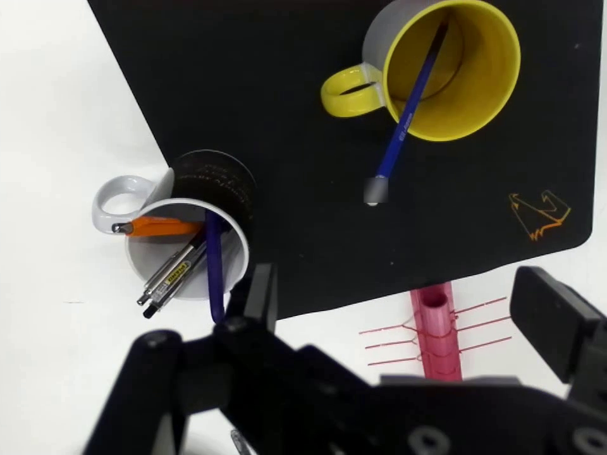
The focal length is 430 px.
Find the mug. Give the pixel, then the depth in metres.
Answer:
(482, 107), 0.284 metres

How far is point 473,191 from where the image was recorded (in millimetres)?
403

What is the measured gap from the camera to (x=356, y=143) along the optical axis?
1.239 ft

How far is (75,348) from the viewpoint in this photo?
0.50 metres

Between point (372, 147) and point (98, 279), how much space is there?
0.31 meters

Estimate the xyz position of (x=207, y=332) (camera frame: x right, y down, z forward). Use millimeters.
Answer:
(-107, 117, 485)

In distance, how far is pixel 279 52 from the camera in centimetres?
34.1

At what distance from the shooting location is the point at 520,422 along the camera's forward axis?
76 millimetres

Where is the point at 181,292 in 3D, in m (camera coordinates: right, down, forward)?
(-0.095, 0.050, 0.337)

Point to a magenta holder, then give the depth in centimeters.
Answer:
[438, 341], 46.8 centimeters

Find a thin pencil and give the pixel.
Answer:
(409,117)

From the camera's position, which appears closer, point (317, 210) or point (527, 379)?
point (317, 210)

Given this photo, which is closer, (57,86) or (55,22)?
(55,22)

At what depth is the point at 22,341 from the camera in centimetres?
49.3

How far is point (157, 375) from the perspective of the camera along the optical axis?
95 millimetres

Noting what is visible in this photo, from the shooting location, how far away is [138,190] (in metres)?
0.38

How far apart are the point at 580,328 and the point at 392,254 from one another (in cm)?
31.5

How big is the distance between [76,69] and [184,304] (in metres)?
0.25

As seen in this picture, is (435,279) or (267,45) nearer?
(267,45)

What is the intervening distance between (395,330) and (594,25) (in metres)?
0.34
